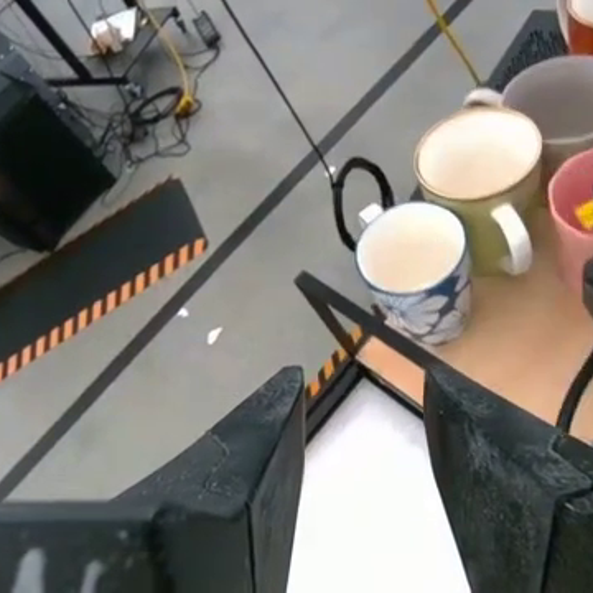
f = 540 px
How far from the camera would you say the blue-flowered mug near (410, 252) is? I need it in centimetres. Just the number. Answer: 39.3
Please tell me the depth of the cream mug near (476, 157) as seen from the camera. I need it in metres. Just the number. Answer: 0.402
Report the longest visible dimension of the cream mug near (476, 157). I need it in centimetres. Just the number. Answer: 12.6
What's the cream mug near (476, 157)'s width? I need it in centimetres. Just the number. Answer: 8.4
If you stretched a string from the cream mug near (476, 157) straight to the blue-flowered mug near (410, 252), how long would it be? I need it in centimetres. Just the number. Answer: 9.0
